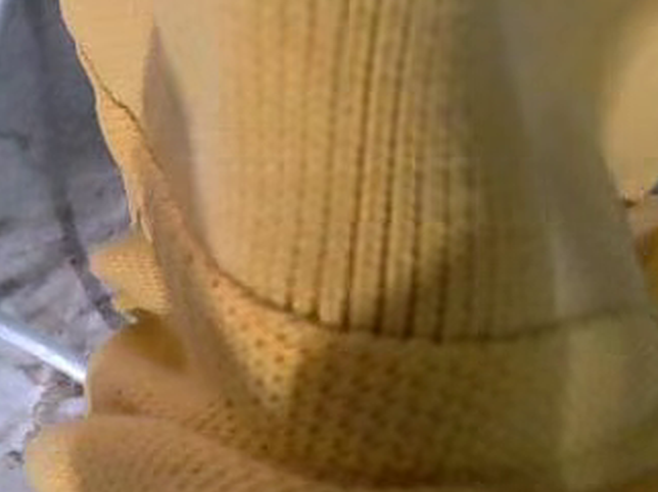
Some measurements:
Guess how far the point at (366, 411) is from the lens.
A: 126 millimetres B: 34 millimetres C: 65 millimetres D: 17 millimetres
C
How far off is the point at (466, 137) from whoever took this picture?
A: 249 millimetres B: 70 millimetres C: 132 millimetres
B
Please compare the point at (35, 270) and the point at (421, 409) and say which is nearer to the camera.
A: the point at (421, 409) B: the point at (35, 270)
A
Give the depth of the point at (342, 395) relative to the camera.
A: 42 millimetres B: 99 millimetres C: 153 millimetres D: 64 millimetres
D
